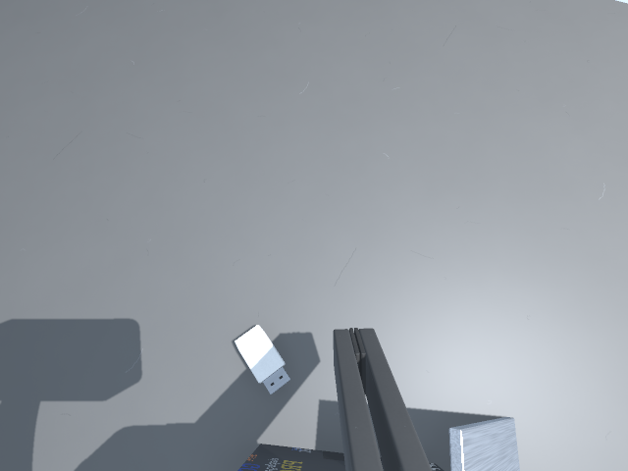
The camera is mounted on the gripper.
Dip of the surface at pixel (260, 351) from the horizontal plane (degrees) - 0 deg
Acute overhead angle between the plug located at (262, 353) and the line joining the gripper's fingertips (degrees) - 55 deg
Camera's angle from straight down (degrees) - 22 deg
